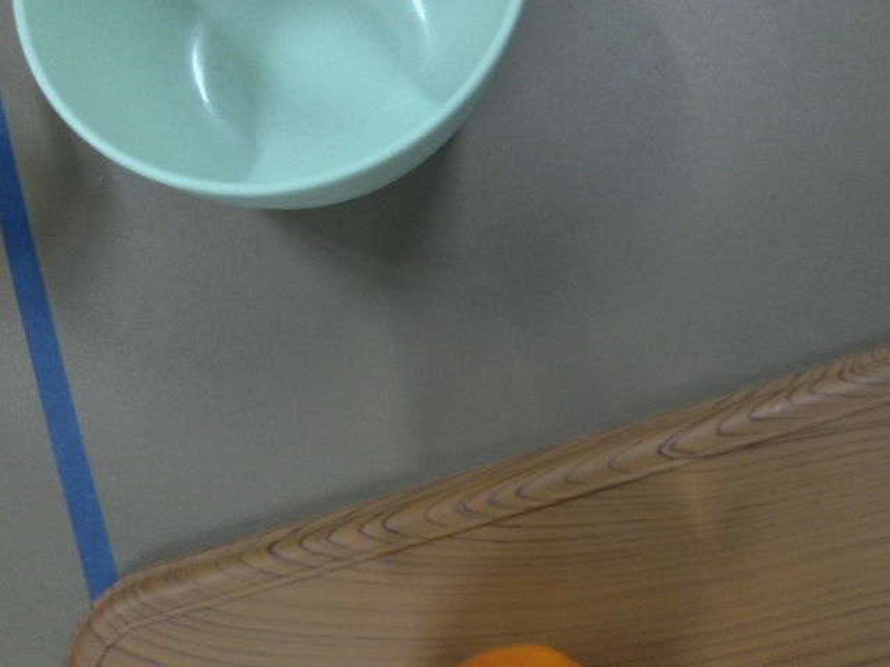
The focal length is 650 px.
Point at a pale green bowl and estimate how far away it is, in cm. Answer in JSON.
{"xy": [248, 103], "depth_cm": 21.2}
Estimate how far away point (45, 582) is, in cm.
19.8
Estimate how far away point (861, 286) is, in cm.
19.5
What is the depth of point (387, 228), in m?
0.208
